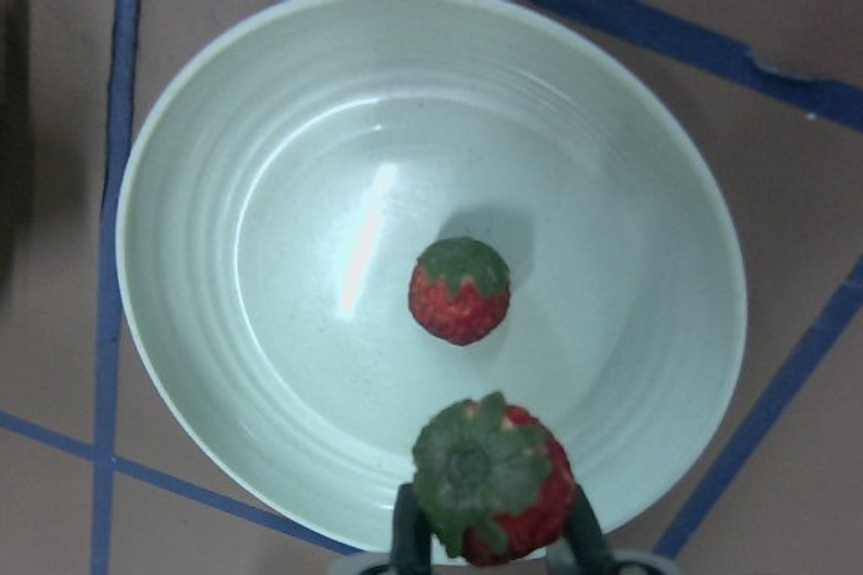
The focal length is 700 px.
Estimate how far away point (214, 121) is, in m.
0.205
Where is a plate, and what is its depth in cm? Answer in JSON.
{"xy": [336, 137], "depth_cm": 21.0}
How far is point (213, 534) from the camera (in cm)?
32.6
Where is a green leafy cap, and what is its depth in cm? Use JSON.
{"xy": [484, 467], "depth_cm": 13.2}
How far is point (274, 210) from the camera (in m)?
0.227
